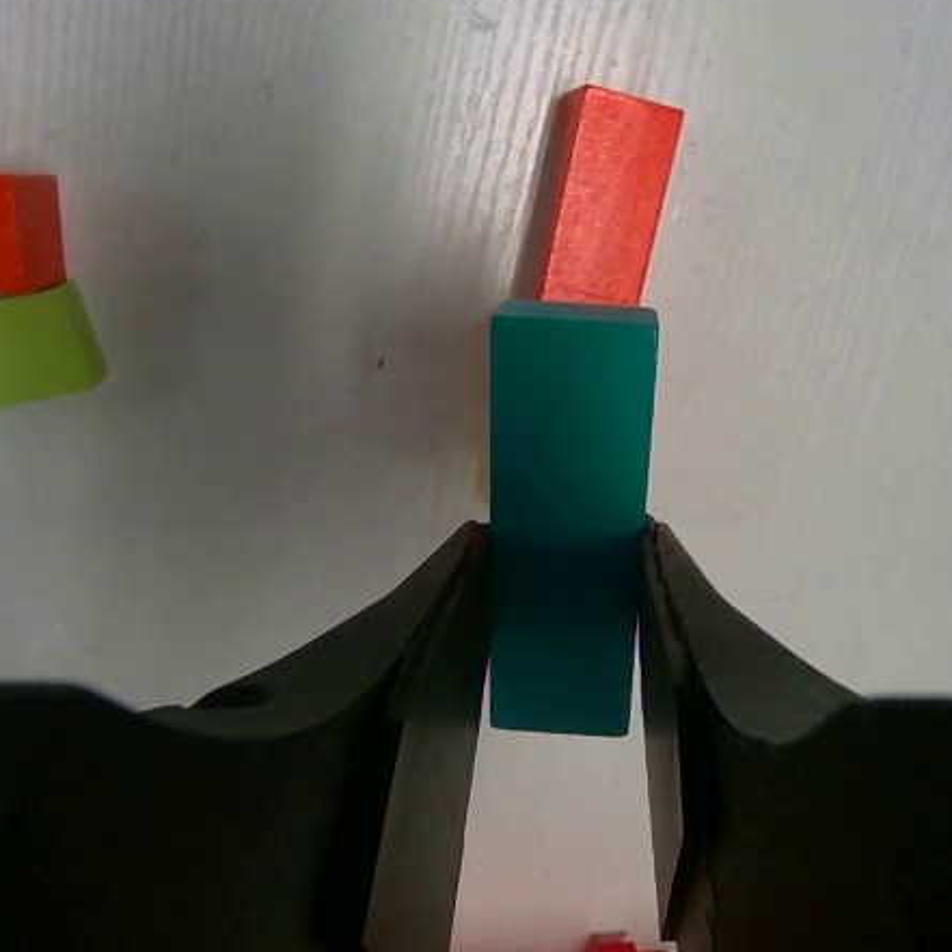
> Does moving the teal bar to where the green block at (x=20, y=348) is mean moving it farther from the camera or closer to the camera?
Farther
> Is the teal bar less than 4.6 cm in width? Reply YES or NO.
YES
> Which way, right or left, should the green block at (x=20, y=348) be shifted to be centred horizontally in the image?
Right
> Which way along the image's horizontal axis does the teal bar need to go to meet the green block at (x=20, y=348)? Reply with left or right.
Left
